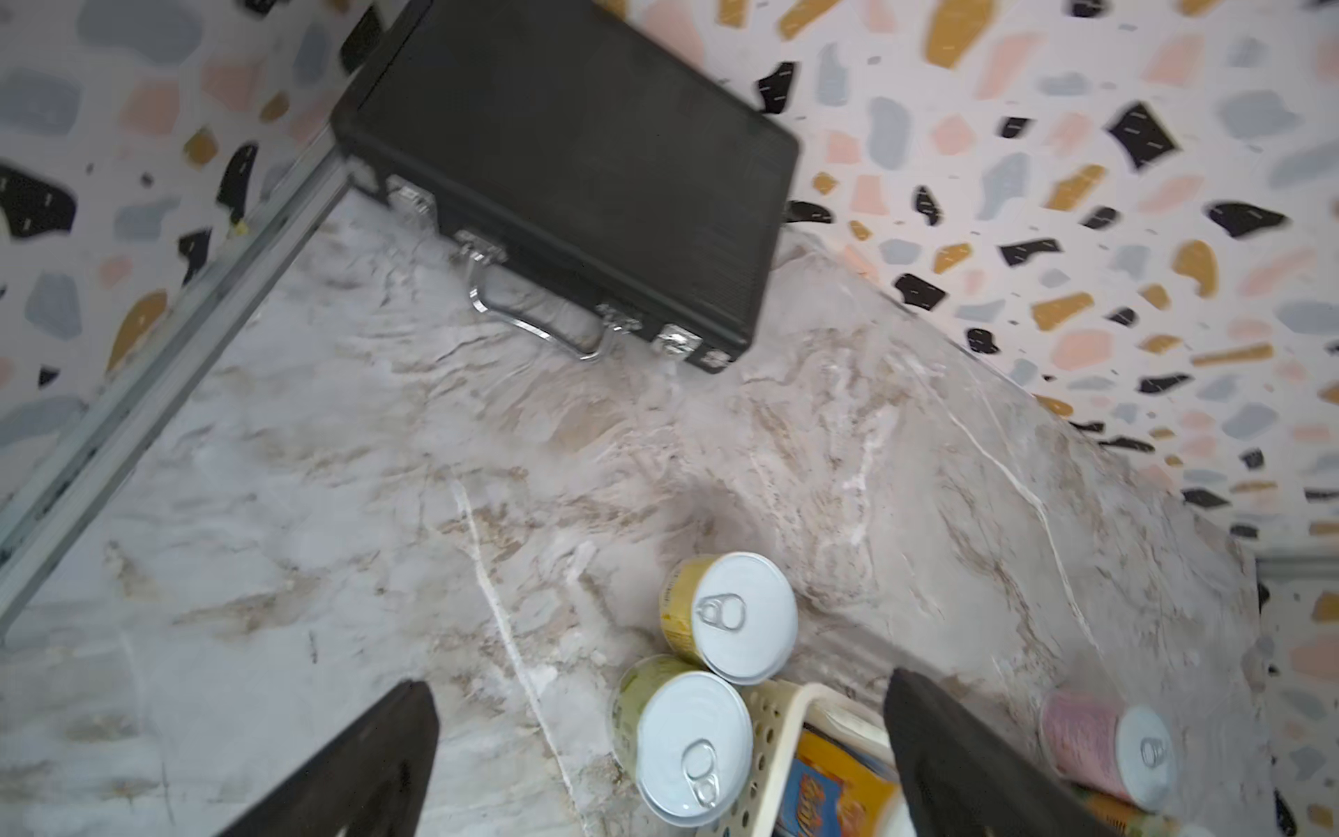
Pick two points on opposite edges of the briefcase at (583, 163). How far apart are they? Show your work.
Physical span ≈ 24.0 cm
Edge pixels: (486, 311), (661, 47)
Span in the image = sqrt((661 - 486)^2 + (311 - 47)^2) = 317 px
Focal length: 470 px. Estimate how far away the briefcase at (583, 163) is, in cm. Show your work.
Depth = focal length * physical span / span in the image = 470 * 24.0 / 317 = 35.6 cm
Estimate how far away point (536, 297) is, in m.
0.359
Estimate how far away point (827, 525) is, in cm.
40.6
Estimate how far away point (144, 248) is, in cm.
28.8
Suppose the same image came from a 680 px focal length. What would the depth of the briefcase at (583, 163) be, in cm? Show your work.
Depth = focal length * physical span / span in the image = 680 * 24.0 / 317 = 51.5 cm
